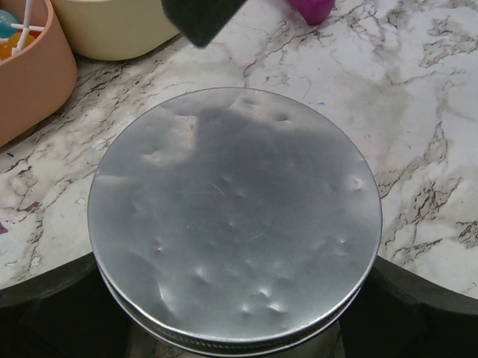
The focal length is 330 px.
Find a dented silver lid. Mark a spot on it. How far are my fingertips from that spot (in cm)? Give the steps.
Where the fingertips would meet: at (236, 238), depth ≈ 14.9 cm
Dented silver lid: at (232, 217), depth ≈ 9.0 cm
Ahead = object depth - fingertip depth = 9.0 - 14.9 = -5.9 cm
Right of the fingertips ≈ 0.2 cm
Down from the fingertips ≈ -1.3 cm
Total distance = sqrt(ahead^2 + right^2 + down^2) = sqrt((-5.9)^2 + 0.2^2 + (-1.3)^2) = 6.0 cm
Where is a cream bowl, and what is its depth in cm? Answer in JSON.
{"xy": [121, 35], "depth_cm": 18.9}
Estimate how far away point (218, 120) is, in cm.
10.6
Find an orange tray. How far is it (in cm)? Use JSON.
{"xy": [19, 90], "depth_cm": 15.5}
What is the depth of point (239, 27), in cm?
23.8
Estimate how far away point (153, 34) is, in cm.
20.2
